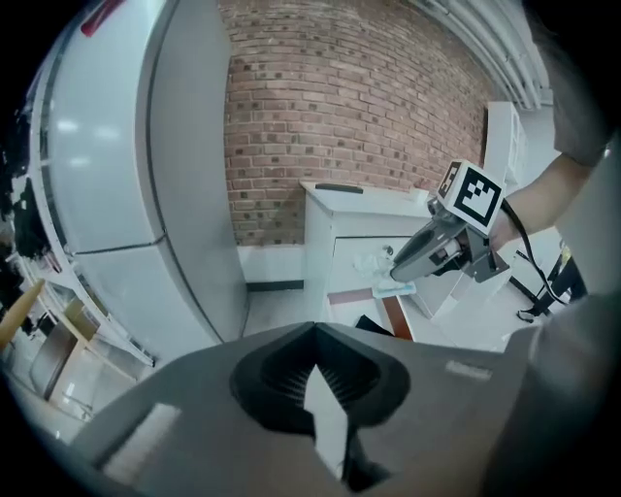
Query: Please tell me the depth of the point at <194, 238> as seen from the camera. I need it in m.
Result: approx. 0.383 m
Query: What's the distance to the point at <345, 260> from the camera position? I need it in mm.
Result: approx. 383 mm
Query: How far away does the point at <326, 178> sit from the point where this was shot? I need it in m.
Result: approx. 0.775 m
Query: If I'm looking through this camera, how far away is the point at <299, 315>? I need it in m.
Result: approx. 0.882 m
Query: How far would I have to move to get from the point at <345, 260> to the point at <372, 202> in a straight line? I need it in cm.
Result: approx. 17.6 cm
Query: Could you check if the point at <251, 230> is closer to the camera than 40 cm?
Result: no
